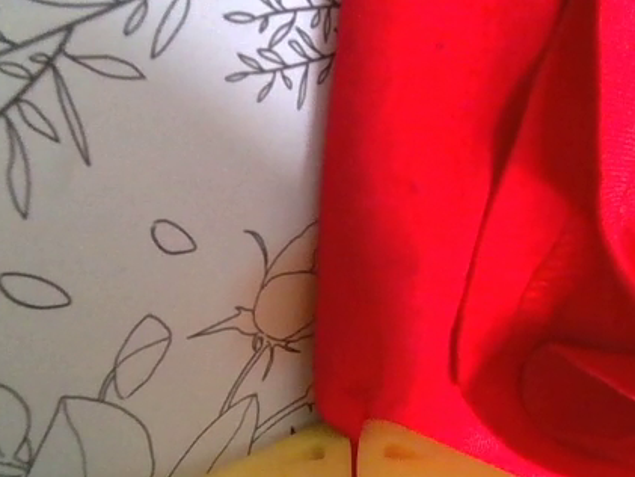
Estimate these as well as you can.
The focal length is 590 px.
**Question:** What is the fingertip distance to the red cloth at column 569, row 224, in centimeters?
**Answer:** 5.1

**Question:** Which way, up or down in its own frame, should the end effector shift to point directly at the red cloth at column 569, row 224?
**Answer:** up

